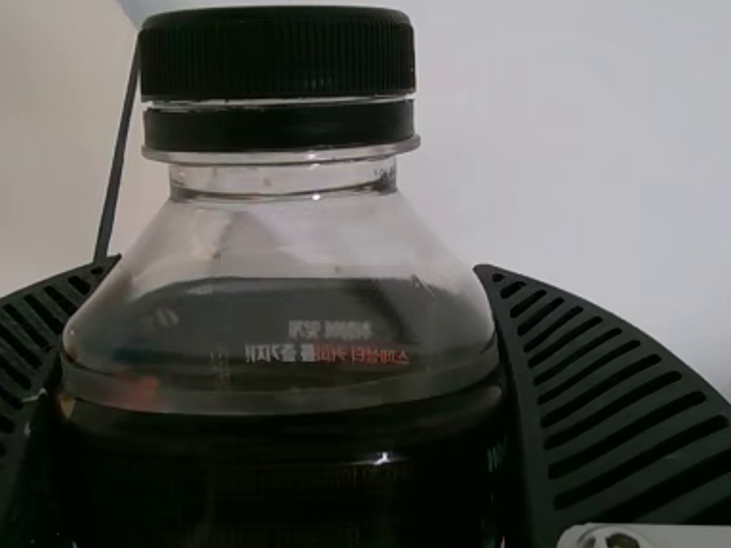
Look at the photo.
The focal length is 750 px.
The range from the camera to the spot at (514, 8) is 582 mm.
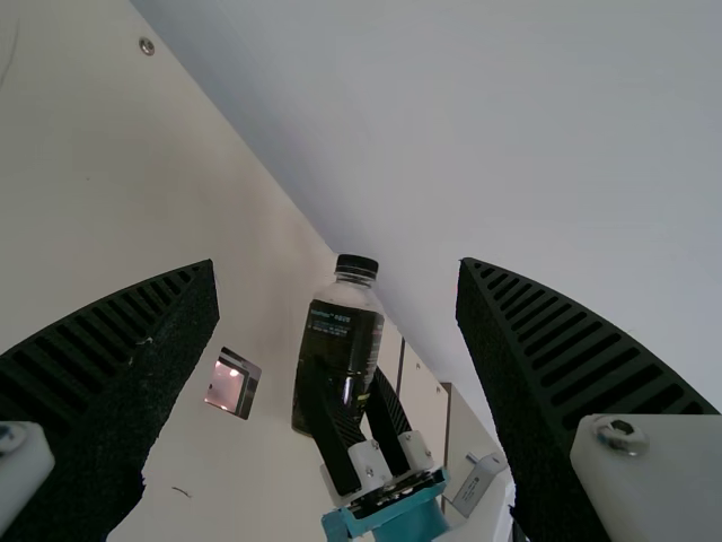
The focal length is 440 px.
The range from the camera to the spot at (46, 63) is 283 mm.
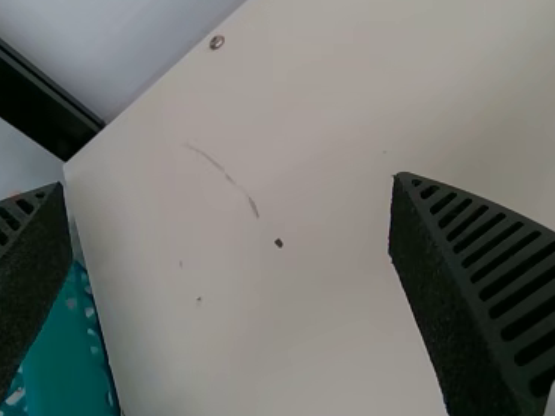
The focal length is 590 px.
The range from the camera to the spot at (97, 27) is 477 mm.
